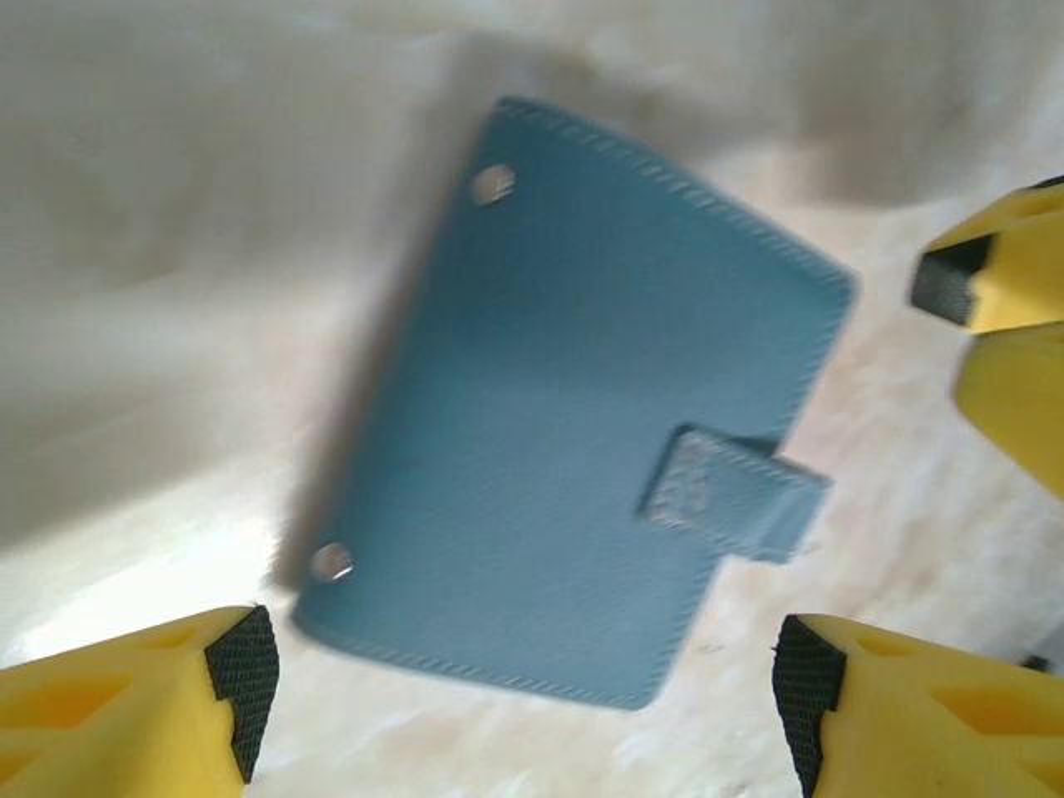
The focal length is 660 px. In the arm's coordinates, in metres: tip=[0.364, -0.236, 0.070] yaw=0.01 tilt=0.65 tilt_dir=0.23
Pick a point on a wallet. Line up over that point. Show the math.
Wallet: at (615, 341)
Spot straight below the gripper: (415, 542)
Error right in the image ≈ 0.036 m
Error up in the image ≈ 0.036 m
Image right, in the arm's axes = (cos(yaw), sin(yaw)) = (cos(0.01), sin(0.01)) = (1.000, 0.010)
Image up, in the arm's axes = (-sin(yaw), cos(yaw)) = (-0.010, 1.000)
Move = error right × image right + error up × image up = 0.036 × (1.000, 0.010) + 0.036 × (-0.010, 1.000) = (0.036, 0.036) m
Goal = tip + move = (0.364, -0.236) + (0.036, 0.036) = (0.400, -0.200) m
Distance to move = √(0.036² + 0.036²) = 0.051 m
Lined up before moving (within 0.02 m)? 0.051 ≥ 0.02, so no
